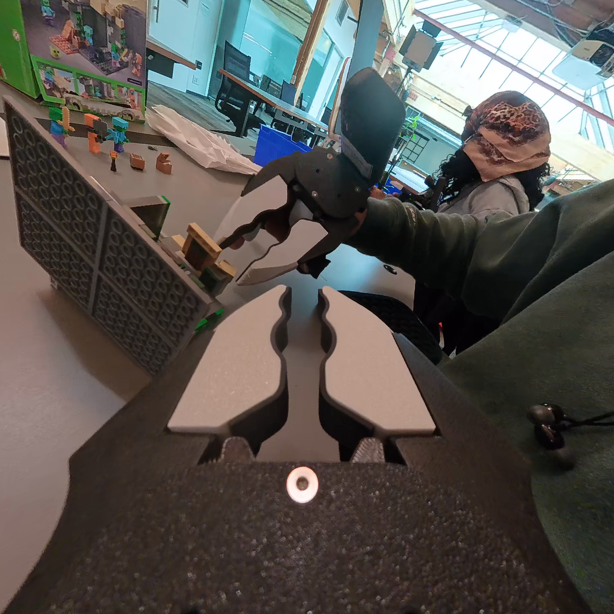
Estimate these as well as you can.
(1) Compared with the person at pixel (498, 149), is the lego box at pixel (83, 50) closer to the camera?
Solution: Yes
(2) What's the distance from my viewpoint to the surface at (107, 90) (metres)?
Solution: About 0.461m
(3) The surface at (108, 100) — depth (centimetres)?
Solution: About 45.7cm
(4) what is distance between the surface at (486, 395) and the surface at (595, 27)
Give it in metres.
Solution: About 5.302m
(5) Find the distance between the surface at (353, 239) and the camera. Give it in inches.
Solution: About 13.3in
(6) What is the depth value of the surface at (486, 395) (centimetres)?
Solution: About 24.0cm
